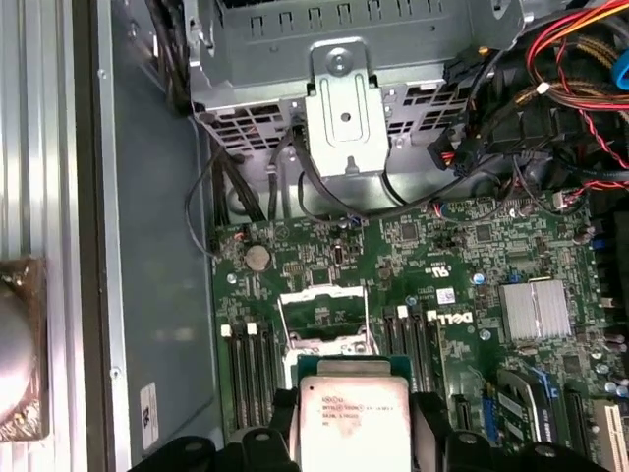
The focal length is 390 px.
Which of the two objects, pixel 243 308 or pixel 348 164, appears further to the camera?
pixel 243 308

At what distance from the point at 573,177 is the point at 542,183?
23 millimetres

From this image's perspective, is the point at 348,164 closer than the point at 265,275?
Yes

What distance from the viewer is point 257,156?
34.1 cm

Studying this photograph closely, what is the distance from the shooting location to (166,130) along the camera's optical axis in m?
0.264

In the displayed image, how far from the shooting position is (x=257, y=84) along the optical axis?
0.246 metres

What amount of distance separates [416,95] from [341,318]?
17.2 cm

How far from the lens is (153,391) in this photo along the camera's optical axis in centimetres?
21.0

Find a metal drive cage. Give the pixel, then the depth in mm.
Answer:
(344,108), 240 mm

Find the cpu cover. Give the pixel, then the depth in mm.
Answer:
[322, 292], 311 mm

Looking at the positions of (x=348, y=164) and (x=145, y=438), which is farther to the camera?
(x=348, y=164)

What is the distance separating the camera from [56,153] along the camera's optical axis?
362 millimetres

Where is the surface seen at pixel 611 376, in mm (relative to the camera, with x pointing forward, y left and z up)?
(290, -224, -102)

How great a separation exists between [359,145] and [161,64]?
5.25 inches

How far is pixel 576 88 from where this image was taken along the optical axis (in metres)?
0.222

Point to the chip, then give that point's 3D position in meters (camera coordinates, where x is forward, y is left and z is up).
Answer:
(352,419), at (0.143, -0.014, -0.066)

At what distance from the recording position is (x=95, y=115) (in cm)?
17.9

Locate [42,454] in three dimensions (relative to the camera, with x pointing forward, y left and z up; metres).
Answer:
(0.341, 0.241, -0.189)

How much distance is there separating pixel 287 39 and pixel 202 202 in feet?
0.466

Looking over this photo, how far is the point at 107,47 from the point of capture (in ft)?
0.601
